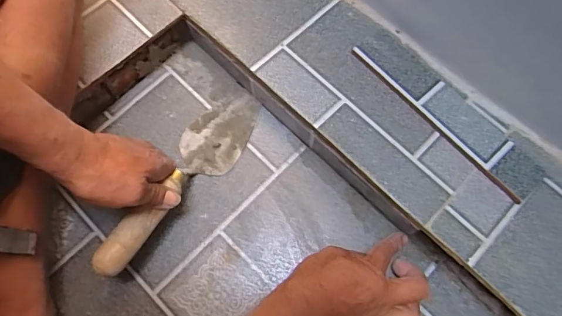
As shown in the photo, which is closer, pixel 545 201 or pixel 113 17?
pixel 545 201

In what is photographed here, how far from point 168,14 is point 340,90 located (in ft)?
0.745

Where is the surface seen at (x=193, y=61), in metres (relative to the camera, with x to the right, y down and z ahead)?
(-0.117, -0.128, 0.564)

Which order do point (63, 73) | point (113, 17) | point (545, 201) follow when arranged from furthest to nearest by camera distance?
point (113, 17), point (545, 201), point (63, 73)

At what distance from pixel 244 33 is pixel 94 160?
0.237 metres

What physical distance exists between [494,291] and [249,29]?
392 millimetres

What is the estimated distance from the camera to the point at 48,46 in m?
0.380

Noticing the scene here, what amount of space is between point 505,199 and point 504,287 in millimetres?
92

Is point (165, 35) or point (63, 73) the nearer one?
point (63, 73)

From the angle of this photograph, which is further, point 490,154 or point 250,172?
point 250,172

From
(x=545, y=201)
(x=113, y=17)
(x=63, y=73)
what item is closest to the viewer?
(x=63, y=73)

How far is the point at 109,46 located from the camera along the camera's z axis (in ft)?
1.623

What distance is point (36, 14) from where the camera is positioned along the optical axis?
0.373 meters

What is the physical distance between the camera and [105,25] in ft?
1.662

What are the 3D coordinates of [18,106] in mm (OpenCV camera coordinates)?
(-197, -39, 317)

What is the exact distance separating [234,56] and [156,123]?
0.133m

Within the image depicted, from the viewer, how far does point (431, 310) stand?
0.472m

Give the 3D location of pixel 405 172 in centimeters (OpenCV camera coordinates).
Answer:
(13.4, 1.6, 45.6)

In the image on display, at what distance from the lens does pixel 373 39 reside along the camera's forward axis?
1.651 ft

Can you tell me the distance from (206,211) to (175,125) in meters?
0.119

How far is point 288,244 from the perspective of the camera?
489 millimetres

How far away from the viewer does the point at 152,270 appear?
1.570 ft

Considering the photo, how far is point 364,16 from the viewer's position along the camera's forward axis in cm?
52.5
